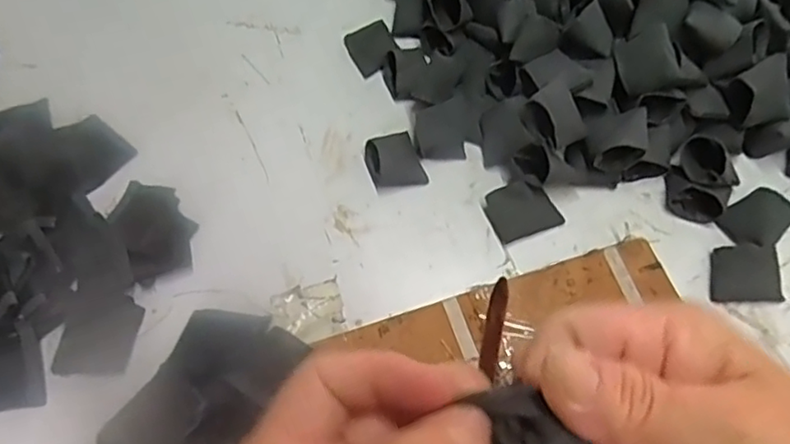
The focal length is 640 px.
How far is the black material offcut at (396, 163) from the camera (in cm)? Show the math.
Opposite edges: (367, 168), (418, 157)
Actual size: about 3.7 cm
Size in pixels = sqrt((418 - 367)^2 + (168 - 157)^2) = 52 px
Depth = focal length * actual size / size in pixels = 640 * 3.7 / 52 = 45.5 cm
